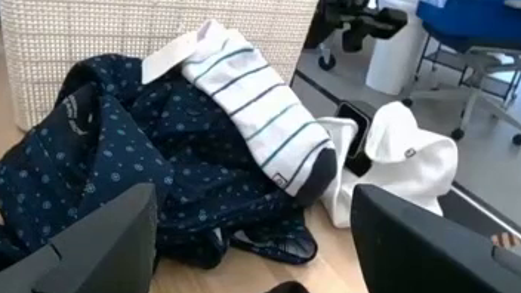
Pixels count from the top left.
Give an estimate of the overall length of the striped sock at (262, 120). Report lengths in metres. Approximately 0.155 metres.
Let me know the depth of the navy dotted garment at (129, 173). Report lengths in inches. Approximately 11.6 inches.
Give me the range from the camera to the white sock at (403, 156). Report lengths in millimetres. Approximately 419 millimetres.
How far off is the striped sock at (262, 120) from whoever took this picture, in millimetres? Approximately 372 millimetres.
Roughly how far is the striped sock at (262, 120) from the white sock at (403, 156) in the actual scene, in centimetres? Approximately 14.0 centimetres.
